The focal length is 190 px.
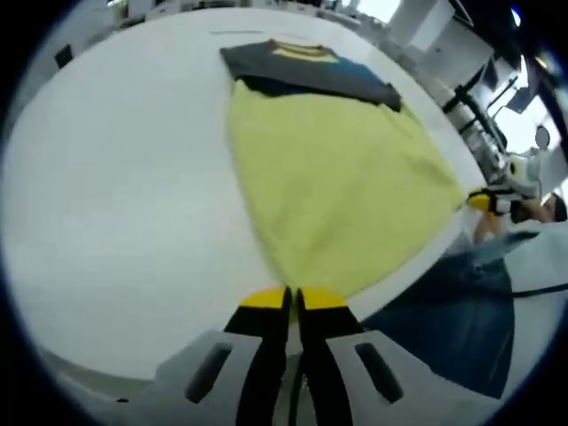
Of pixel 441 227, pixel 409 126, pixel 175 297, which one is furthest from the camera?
pixel 409 126

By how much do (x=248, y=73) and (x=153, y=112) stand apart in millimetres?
122

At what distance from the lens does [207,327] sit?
0.097 meters

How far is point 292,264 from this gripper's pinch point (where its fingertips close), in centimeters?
1.1

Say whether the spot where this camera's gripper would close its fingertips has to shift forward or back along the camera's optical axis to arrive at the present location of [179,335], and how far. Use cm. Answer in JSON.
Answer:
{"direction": "back", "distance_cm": 3.6}

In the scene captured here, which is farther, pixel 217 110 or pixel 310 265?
pixel 217 110

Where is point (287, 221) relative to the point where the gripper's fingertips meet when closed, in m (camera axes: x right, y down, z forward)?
(0.000, -0.040, 0.015)

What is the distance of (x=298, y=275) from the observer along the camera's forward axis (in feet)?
0.414

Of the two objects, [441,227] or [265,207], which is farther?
[441,227]

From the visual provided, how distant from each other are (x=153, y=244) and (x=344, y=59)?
0.494 metres

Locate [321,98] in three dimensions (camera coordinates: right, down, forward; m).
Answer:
(0.041, -0.144, 0.219)

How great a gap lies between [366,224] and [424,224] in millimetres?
95

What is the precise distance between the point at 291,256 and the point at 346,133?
153 mm

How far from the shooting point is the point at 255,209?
5.37 inches

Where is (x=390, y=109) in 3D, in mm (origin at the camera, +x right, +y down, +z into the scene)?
(179, -175, 270)

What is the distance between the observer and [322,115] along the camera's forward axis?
0.666ft

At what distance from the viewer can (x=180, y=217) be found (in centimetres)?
12.1

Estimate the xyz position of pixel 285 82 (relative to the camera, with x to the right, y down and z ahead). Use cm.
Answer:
(-0.7, -15.8, 20.0)

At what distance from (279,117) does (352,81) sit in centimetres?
20.0

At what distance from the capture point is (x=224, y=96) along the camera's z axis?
0.589 feet

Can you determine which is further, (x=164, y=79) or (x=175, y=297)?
(x=164, y=79)

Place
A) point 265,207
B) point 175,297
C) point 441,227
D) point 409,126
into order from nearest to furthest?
point 175,297 < point 265,207 < point 441,227 < point 409,126

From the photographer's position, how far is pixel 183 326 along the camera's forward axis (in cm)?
9.2

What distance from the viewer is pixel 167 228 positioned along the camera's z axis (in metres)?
0.115

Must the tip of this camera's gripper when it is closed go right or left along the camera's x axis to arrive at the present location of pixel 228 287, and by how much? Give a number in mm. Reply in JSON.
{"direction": "left", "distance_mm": 39}

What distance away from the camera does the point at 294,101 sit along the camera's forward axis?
7.91 inches

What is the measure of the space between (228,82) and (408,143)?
270 millimetres
